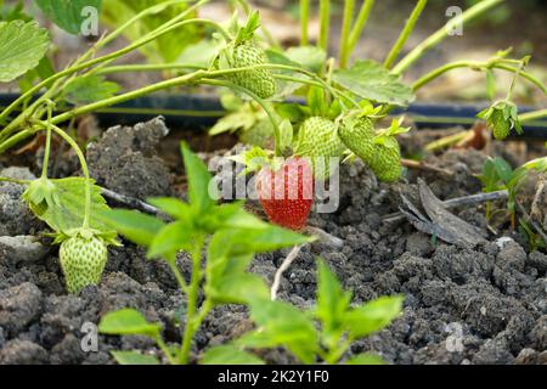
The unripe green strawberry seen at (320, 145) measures 2 centimeters across.
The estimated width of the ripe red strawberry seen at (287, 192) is 3 centimeters.
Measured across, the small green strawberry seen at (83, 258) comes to 2 centimeters.
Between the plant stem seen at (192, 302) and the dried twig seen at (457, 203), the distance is 24 centimeters.
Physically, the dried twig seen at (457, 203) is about 7 centimeters in length.
